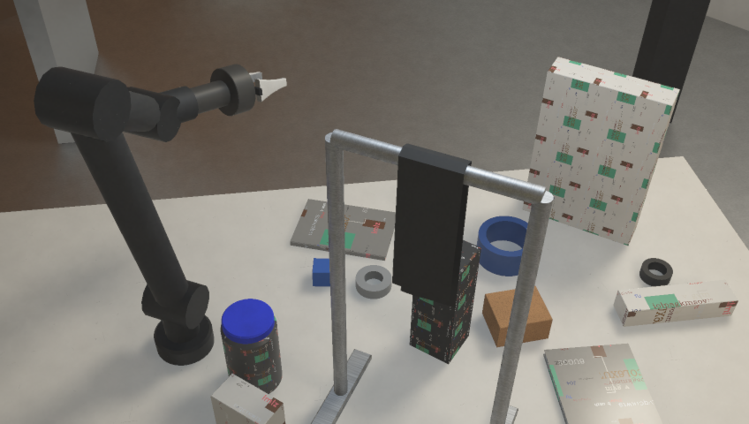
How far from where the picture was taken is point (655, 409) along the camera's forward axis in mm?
1166

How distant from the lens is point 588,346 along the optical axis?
1251 millimetres

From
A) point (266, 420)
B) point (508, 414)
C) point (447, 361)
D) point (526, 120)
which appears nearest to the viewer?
point (266, 420)

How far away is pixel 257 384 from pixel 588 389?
0.491 metres

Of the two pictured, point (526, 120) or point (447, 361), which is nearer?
point (447, 361)

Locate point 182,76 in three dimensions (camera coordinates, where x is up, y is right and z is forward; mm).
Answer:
(504, -713, 2966)

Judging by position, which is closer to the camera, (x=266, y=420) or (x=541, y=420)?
(x=266, y=420)

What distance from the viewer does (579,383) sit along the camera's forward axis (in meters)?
1.199

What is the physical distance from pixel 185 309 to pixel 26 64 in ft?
7.361

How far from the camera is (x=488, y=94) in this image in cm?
290.4

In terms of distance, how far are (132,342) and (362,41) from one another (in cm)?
213.4

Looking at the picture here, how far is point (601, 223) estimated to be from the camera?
143.4 cm

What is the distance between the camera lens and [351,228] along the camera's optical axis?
1449mm

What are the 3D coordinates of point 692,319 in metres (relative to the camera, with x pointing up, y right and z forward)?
(-0.176, 0.521, 1.308)

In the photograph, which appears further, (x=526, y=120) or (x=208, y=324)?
(x=526, y=120)

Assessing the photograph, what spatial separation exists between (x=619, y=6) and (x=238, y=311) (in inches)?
110.06

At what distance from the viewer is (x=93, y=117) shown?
832mm

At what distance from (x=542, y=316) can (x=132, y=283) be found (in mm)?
683

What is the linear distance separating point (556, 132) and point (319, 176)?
127.2 centimetres

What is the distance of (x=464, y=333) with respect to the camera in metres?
1.246

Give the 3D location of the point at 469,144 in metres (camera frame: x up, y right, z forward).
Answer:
(0.226, 0.318, 2.677)

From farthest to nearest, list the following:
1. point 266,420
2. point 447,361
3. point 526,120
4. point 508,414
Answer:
point 526,120
point 447,361
point 508,414
point 266,420

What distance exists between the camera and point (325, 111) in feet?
9.212
